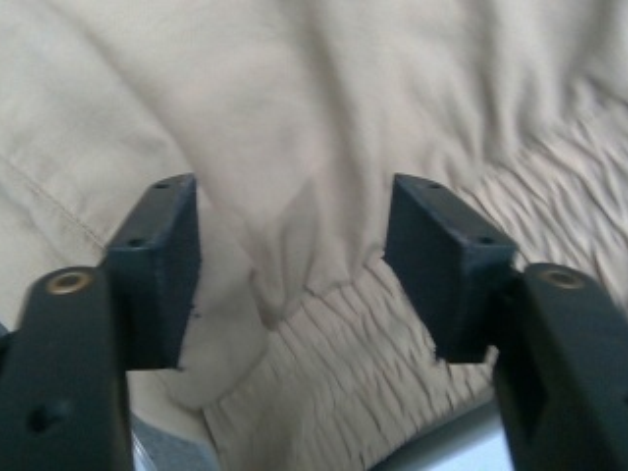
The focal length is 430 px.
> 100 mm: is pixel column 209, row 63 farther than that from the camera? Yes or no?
yes
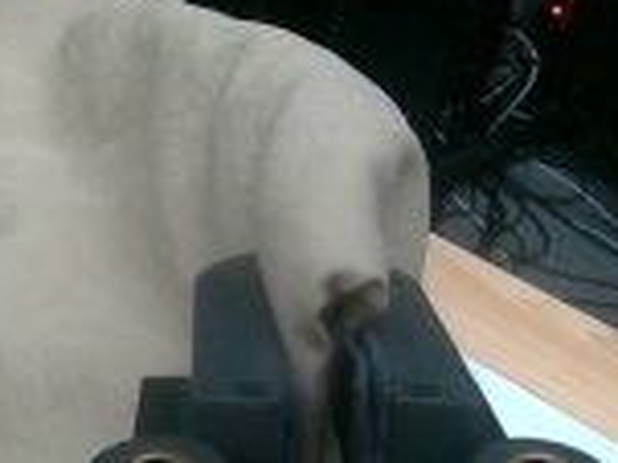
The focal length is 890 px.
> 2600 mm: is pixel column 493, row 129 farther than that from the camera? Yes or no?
no
